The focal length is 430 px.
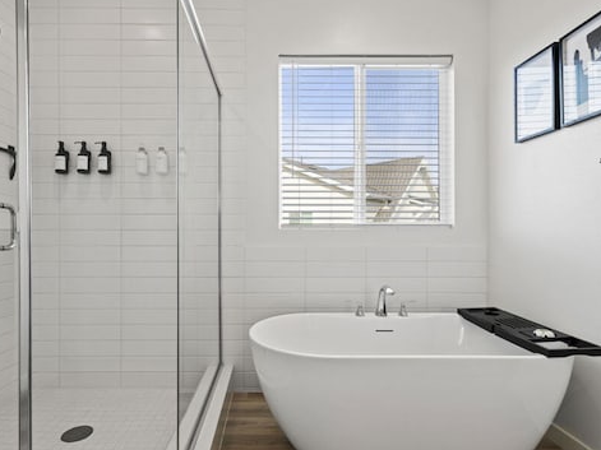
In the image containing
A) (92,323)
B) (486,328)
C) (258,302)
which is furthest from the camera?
(258,302)

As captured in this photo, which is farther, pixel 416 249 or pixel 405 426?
pixel 416 249

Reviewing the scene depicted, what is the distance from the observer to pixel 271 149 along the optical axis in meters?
2.88

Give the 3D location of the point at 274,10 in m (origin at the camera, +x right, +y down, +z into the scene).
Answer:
(-0.17, -1.42, 2.88)

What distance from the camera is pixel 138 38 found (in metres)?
1.63

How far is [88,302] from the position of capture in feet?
5.24

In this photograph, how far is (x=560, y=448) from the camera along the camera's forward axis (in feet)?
7.21

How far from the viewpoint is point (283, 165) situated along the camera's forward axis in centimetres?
293

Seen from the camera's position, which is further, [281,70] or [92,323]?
[281,70]

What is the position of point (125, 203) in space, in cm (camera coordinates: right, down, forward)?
(-68, -8, 163)

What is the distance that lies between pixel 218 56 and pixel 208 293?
1.57 meters

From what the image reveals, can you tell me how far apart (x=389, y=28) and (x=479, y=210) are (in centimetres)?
135

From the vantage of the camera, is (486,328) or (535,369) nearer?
(535,369)

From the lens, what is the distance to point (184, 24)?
171 centimetres

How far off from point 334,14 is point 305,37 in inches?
9.6

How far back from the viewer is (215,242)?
8.55ft

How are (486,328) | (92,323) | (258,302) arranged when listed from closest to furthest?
(92,323), (486,328), (258,302)

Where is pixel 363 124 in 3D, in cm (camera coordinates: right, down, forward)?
(42, -68, 296)

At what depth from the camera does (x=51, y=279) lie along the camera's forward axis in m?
1.53

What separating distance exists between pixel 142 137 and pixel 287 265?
1465mm

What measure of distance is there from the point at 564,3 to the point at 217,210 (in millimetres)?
2134

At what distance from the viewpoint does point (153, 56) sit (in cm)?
163

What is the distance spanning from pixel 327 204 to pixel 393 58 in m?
1.08
